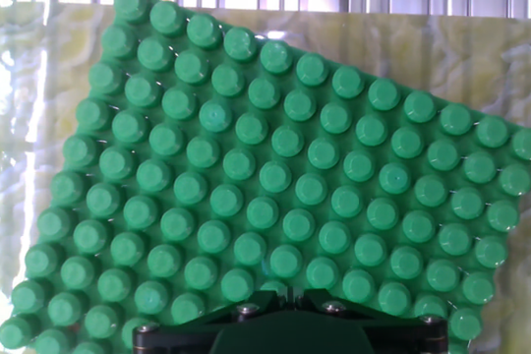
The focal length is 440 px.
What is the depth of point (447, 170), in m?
0.372
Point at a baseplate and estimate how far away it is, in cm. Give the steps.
Pixel: (275, 177)
Endpoints: (64, 166), (480, 310)
Apparent size = √((480 - 64)² + (310 - 166)²) = 440 px
True size ≈ 37.0 cm
Distance from the camera = focal length × true size / apparent size = 440 × 37.0 / 440 = 37.0 cm
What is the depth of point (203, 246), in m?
0.365
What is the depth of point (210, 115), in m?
0.366
